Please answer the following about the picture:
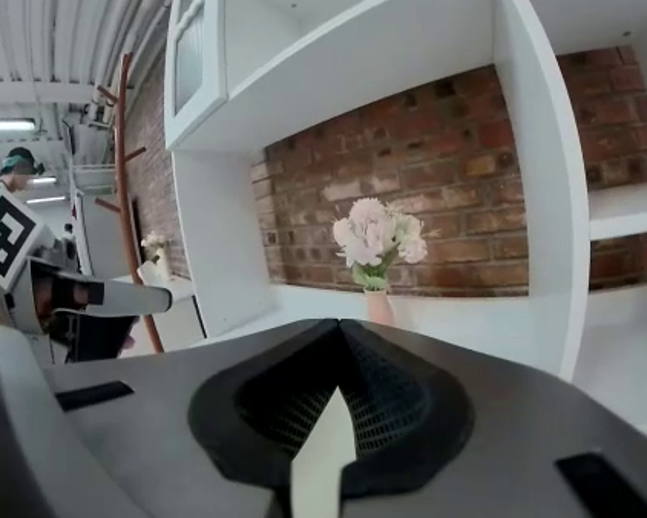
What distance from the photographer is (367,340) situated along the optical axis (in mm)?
92

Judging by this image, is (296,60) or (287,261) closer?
(296,60)

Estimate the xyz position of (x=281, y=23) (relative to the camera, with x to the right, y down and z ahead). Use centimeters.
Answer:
(-11.5, -55.6, 37.9)

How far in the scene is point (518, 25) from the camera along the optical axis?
97 mm

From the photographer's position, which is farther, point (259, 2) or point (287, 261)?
point (287, 261)

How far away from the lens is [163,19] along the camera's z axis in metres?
0.91

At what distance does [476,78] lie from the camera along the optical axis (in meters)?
0.32

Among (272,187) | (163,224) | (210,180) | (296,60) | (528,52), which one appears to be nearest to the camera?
(528,52)

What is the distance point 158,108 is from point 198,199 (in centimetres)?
149.8

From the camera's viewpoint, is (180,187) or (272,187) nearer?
(180,187)

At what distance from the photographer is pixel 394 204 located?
1.708ft

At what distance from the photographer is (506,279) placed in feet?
1.37

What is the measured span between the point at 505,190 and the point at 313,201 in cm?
49.1

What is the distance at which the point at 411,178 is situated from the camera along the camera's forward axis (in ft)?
1.57

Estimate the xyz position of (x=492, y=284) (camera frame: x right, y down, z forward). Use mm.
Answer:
(361, 69, 437)

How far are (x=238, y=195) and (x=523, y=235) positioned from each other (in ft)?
2.43

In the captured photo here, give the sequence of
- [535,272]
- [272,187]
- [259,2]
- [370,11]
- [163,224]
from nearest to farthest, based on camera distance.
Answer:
[370,11] < [535,272] < [259,2] < [272,187] < [163,224]

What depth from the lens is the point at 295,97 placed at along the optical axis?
1.147 feet

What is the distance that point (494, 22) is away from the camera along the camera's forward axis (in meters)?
0.15

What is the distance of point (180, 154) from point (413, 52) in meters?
0.58

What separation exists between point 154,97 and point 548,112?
7.534ft

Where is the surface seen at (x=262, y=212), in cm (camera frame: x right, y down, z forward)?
(-22.1, -16.4, 81.6)

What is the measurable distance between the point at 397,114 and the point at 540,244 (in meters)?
0.40
